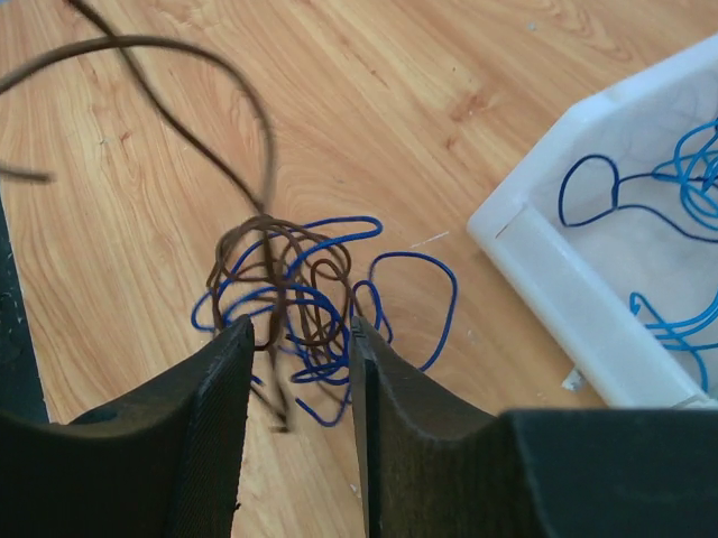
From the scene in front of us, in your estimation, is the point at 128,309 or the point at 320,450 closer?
the point at 320,450

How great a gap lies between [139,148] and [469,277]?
0.220 metres

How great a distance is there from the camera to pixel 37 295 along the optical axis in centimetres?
25.7

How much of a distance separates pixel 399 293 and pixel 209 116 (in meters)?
0.176

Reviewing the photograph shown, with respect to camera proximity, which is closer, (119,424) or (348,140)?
(119,424)

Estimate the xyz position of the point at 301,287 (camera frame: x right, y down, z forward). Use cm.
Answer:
(-2.8, 0.9, 23.2)

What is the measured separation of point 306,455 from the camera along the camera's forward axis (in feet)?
0.696

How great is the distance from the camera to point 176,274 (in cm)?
25.7

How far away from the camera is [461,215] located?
0.263 meters

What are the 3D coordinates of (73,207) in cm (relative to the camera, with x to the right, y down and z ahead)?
(-17.6, -3.8, 28.3)

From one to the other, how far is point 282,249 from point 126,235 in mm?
96

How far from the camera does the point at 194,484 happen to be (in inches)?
2.82

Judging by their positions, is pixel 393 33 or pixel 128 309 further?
pixel 393 33

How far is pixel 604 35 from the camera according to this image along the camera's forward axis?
316mm

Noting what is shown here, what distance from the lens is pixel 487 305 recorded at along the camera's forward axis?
239 mm

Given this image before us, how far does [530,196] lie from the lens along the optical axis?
20.8 cm

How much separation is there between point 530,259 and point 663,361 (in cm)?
5.9

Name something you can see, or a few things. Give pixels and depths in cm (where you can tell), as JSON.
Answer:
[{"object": "brown cable", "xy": [109, 46]}, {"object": "white bin", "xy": [535, 252], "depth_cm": 20.6}, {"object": "table", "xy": [131, 224], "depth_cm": 27.4}]
